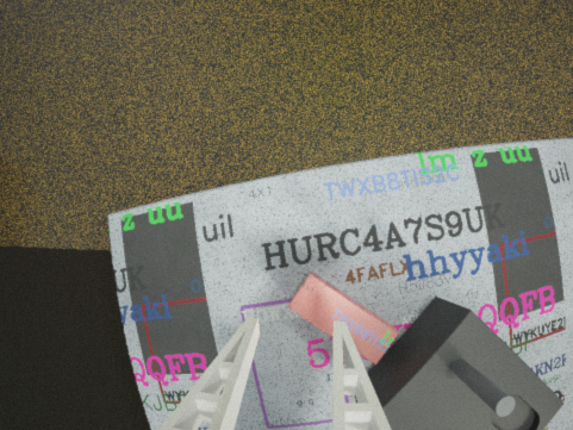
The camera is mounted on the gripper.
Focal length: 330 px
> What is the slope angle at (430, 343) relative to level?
90°.
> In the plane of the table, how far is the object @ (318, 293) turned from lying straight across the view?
35°.
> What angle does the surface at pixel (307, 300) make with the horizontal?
0°.
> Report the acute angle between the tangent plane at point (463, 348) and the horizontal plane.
0°.
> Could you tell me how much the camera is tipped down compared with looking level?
80°.
